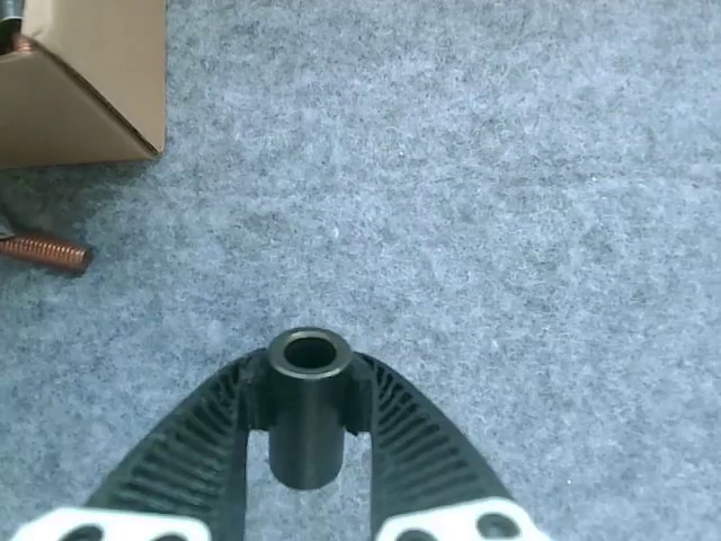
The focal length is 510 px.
> Report the depth value at the sleeve near x=305, y=435.
[A] 4 in
[B] 8 in
[A] 4 in
> Report the depth value at the point at x=264, y=521.
[A] 12 in
[B] 6 in
[B] 6 in
> Report the depth value at the point at x=437, y=76.
[A] 4 in
[B] 7 in
[B] 7 in
> Report the depth value at the point at x=202, y=112.
[A] 15 in
[B] 1 in
[C] 7 in
[D] 3 in
[C] 7 in
> Report the depth value at the point at x=548, y=484.
[A] 3 in
[B] 6 in
[B] 6 in
> Report the depth value at the point at x=177, y=523.
[A] 1 in
[B] 2 in
[C] 3 in
[C] 3 in
> Camera distance of the point at x=299, y=23?
[A] 4 in
[B] 7 in
[B] 7 in
